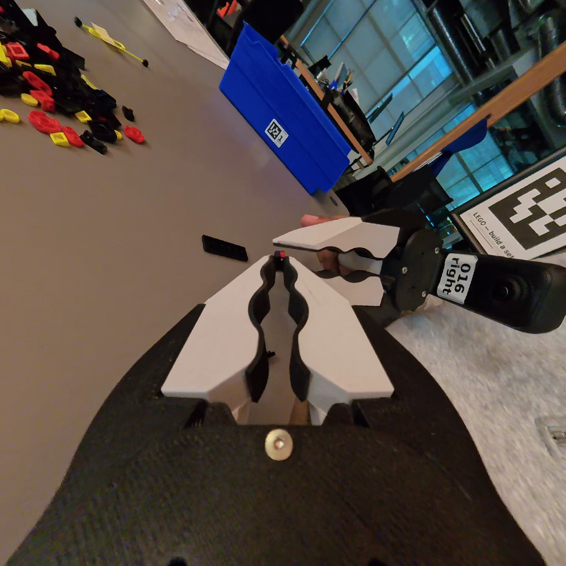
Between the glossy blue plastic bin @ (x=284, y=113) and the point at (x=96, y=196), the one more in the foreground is the point at (x=96, y=196).
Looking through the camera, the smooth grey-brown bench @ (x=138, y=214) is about 18 cm away.
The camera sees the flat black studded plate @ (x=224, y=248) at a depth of 23 cm.
